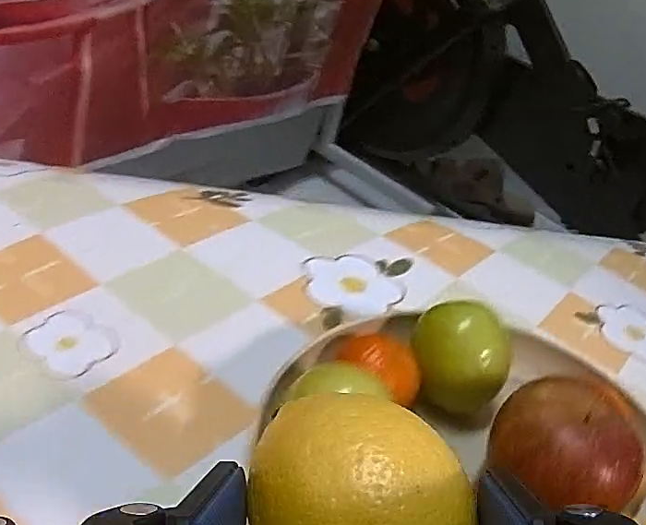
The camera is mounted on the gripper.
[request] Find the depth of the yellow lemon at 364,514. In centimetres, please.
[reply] Roughly 12.9 centimeters from the viewpoint.
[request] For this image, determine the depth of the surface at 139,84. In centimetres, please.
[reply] Maybe 93.5 centimeters.
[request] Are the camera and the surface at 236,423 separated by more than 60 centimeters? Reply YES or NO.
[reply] NO
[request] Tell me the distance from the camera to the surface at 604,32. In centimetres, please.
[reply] That's 130.7 centimeters.
